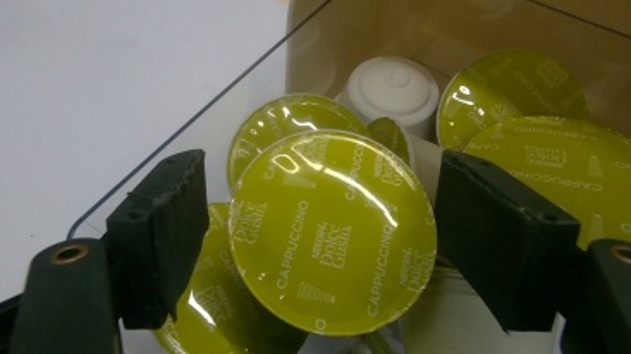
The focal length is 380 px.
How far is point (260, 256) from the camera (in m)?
0.076
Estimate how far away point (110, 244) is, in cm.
6.5
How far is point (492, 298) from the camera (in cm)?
7.2
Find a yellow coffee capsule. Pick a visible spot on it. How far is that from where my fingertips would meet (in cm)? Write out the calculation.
Where the fingertips would meet: pixel (316, 169), depth ~ 11.2 cm
Yellow coffee capsule: pixel (334, 229), depth ~ 7.7 cm
Forward = object depth - fingertip depth = 7.7 - 11.2 = -3.5 cm
Right of the fingertips ~ 0.1 cm
Down from the fingertips ~ 1.0 cm
Distance = sqrt(forward**2 + right**2 + down**2) = sqrt((-3.5)**2 + 0.1**2 + 1.0**2) = 3.6 cm
